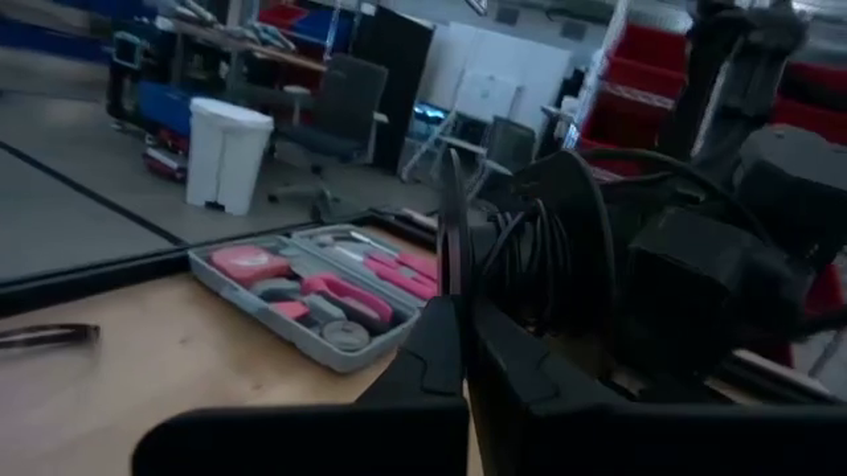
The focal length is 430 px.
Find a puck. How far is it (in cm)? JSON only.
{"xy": [346, 335], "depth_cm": 35.7}
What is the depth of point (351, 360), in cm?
32.7
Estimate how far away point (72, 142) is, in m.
2.942
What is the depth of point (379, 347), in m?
0.352
